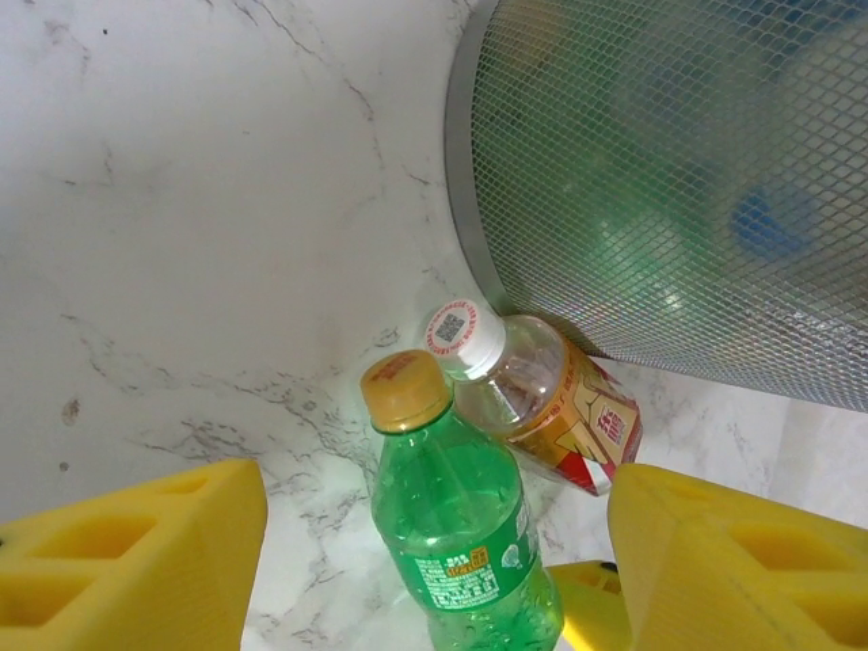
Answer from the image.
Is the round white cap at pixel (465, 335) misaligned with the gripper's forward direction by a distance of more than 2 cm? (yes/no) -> Yes
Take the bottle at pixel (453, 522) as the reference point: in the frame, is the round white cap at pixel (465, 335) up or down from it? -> Up
